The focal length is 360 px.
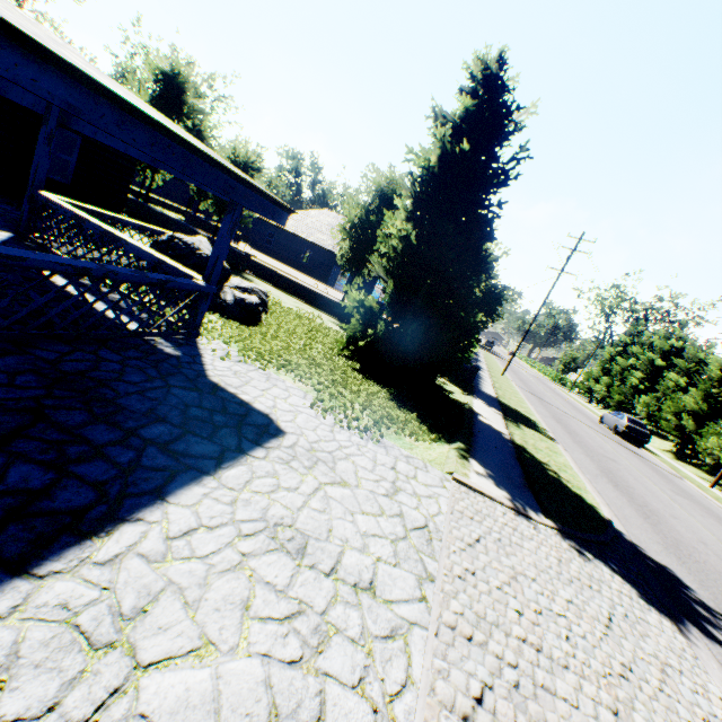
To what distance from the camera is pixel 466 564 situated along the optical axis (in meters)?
4.11

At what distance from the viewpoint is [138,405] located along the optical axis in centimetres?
419

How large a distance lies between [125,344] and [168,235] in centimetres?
494

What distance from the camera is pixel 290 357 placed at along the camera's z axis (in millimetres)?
8422

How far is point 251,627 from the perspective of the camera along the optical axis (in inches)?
96.2

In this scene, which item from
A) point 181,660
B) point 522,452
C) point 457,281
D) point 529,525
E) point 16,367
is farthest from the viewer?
point 457,281

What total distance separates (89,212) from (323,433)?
8.62 meters

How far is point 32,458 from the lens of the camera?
2910mm

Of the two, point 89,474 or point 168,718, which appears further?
point 89,474

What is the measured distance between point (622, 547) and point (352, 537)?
5.91 meters

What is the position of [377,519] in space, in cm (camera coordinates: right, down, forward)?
(19, 184, 419)

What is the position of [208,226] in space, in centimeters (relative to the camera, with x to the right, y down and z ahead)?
(-1353, -1193, 3195)

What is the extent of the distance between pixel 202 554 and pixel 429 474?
3.95m

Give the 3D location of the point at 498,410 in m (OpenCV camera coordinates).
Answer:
(5.21, 1.87, 13.73)

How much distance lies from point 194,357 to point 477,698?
5692mm

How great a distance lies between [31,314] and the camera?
199 inches

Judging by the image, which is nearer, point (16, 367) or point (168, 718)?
point (168, 718)

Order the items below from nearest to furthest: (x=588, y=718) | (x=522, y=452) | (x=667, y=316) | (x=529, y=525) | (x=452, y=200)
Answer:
1. (x=588, y=718)
2. (x=529, y=525)
3. (x=522, y=452)
4. (x=452, y=200)
5. (x=667, y=316)

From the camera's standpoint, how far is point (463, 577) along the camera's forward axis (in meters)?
3.89

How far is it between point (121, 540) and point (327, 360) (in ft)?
23.4

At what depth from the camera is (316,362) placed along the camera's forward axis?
8.92m

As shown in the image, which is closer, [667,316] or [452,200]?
[452,200]

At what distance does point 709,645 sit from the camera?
4.77 meters
